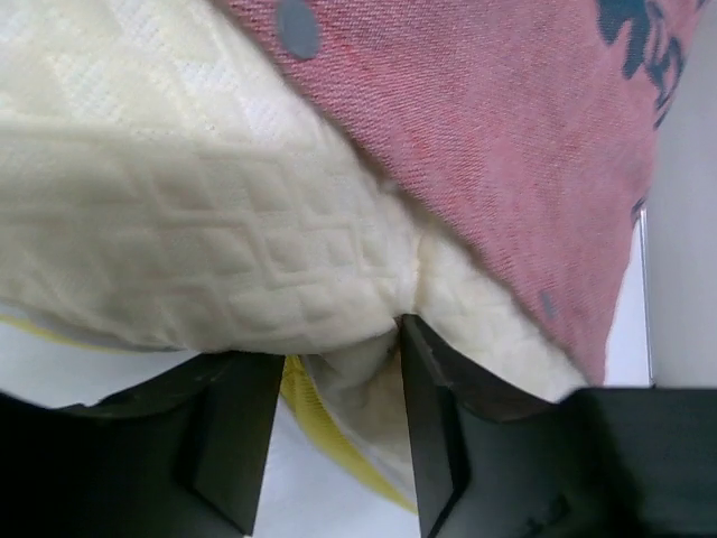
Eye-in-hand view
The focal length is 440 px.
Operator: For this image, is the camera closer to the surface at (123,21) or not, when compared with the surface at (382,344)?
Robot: Yes.
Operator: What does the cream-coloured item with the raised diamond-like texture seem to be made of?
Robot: Quilted or textured fabric
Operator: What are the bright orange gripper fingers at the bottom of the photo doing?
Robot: The fingers are black, not orange.
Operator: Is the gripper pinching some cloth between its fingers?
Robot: Yes, the gripper is pinching a fold of cloth.
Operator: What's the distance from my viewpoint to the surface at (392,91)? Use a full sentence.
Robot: In camera coordinates, the surface at (392,91) has a depth of 0.119 m.
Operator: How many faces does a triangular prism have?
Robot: Five faces
